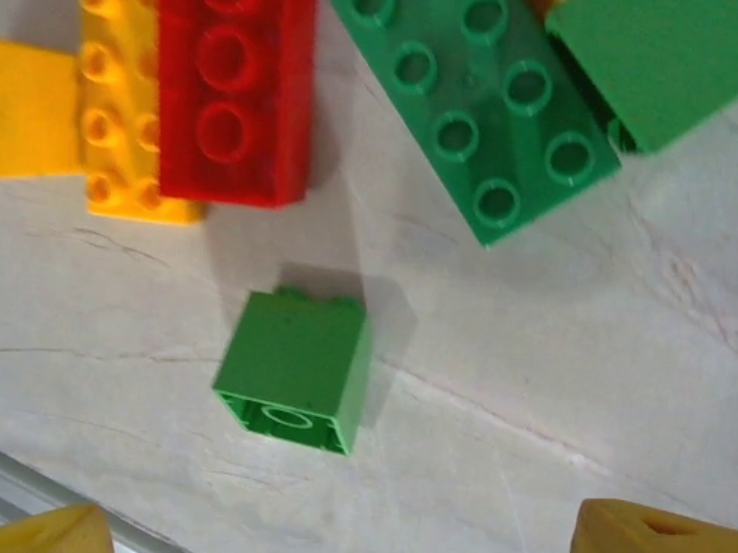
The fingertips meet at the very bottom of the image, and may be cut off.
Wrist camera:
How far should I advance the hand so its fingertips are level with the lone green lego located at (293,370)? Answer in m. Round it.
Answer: 0.05 metres
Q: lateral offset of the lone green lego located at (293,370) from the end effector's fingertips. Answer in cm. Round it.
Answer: left: 1 centimetre
